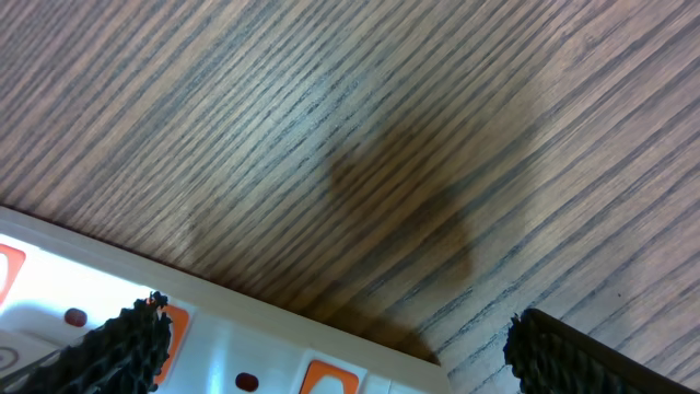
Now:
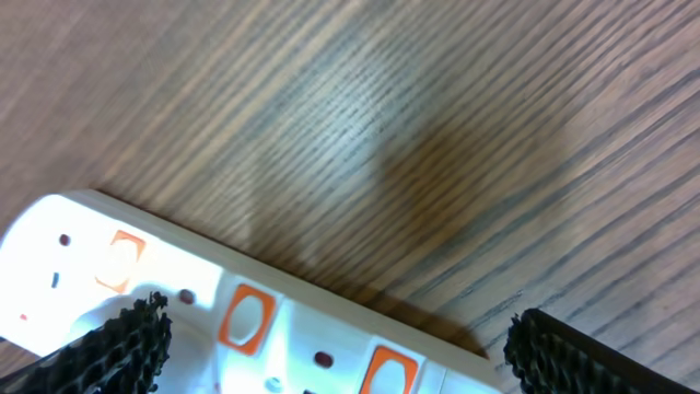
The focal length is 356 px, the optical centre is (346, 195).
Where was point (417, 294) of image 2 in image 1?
[359, 297]
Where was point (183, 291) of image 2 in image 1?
[70, 311]
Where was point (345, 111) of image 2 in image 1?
[267, 90]
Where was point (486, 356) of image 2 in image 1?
[437, 362]
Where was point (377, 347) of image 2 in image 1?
[312, 362]
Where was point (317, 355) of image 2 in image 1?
[239, 377]
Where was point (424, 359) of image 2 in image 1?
[366, 372]
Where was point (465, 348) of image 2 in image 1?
[413, 355]
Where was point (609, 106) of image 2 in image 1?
[555, 80]
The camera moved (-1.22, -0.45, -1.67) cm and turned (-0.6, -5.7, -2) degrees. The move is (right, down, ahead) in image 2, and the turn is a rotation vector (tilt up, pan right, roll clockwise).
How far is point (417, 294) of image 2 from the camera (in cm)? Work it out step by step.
Match in image 1: (359, 297)
Lens distortion: small
With the camera's turn undone = (359, 297) rotated by (0.6, 5.7, 2) degrees = (391, 295)
Shift in x = 391 - 417 = -26 px
Pixels from centre = 391 - 346 = 45 px
Depth = (focal length * move right - pixels from centre * move ahead) / shift = (356 * (-1.22) - 45 * (-1.67)) / (-26) = (-434.32 - (-75.15)) / (-26) = -359.17 / (-26) = 13.8 cm
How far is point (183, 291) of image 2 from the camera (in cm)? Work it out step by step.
Match in image 1: (70, 311)
Lens distortion: small
With the camera's turn undone = (70, 311) rotated by (0.6, 5.7, 2) degrees = (120, 291)
Shift in x = 120 - 183 = -63 px
Pixels from centre = 120 - 346 = -226 px
Depth = (focal length * move right - pixels from centre * move ahead) / shift = (356 * (-1.22) - (-226) * (-1.67)) / (-63) = (-434.32 - 377.42) / (-63) = -811.74 / (-63) = 12.9 cm
